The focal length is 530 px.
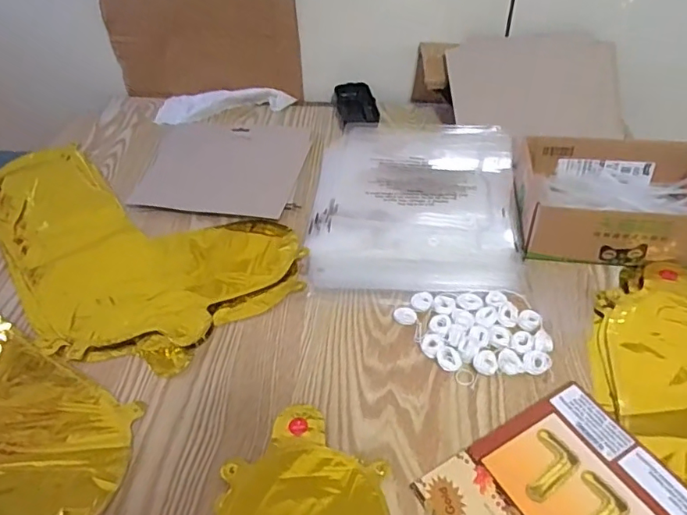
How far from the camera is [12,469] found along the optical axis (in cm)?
39.3

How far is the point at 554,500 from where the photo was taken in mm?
377

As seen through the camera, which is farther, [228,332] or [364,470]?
[228,332]

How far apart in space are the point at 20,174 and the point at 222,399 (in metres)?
0.470

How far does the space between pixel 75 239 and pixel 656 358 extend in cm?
59.4

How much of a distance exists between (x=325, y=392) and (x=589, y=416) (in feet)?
0.682

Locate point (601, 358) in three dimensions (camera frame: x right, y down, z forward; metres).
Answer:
(0.219, 0.085, 0.458)

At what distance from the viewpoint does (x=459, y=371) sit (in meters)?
0.454

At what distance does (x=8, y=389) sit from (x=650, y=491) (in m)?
0.506

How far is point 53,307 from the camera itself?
1.686 ft

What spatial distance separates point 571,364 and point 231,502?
29.7cm

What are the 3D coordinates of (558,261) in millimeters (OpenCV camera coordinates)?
(215, 3, 535)

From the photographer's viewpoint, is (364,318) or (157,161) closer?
(364,318)

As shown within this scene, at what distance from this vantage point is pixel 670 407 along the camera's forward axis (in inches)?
16.59

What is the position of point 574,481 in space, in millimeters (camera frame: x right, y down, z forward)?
(164, 159, 385)

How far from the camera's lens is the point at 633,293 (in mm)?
502

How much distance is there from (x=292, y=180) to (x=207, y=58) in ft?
0.982

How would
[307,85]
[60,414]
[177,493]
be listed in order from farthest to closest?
[307,85] → [60,414] → [177,493]

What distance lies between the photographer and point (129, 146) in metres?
0.730

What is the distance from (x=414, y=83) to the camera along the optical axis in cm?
79.5

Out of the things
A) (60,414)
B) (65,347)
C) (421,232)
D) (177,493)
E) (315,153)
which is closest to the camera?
(177,493)

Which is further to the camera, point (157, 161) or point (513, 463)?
point (157, 161)

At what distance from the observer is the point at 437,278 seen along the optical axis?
1.721 feet
